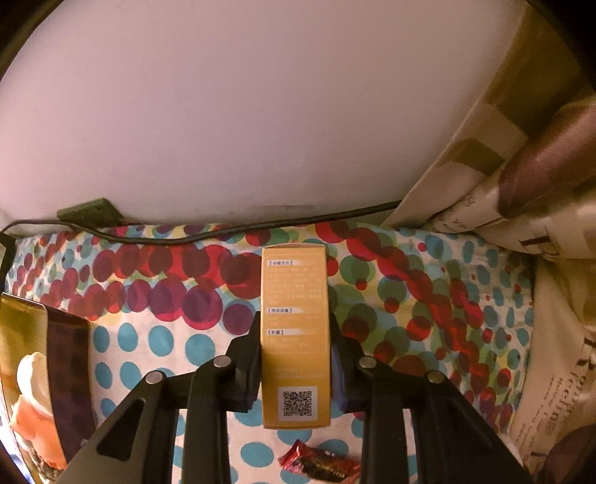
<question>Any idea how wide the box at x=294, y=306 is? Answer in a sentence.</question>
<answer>That'd be about 0.030m.</answer>
